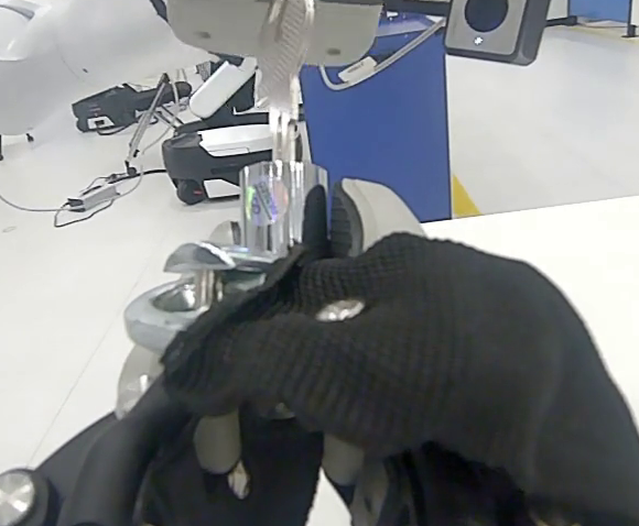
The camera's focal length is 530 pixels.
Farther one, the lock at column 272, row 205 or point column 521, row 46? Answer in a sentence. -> It's point column 521, row 46.
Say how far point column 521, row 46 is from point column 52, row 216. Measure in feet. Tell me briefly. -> Just about 10ft.
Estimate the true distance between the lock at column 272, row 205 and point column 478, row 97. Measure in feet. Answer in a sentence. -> It's about 13ft.
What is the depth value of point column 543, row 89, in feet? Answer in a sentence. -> That's 12ft.
